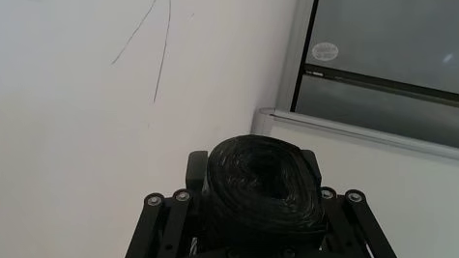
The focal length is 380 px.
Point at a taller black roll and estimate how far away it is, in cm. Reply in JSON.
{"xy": [261, 187], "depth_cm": 15.2}
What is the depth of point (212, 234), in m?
0.14
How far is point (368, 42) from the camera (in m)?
1.09
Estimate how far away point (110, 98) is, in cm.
31.6
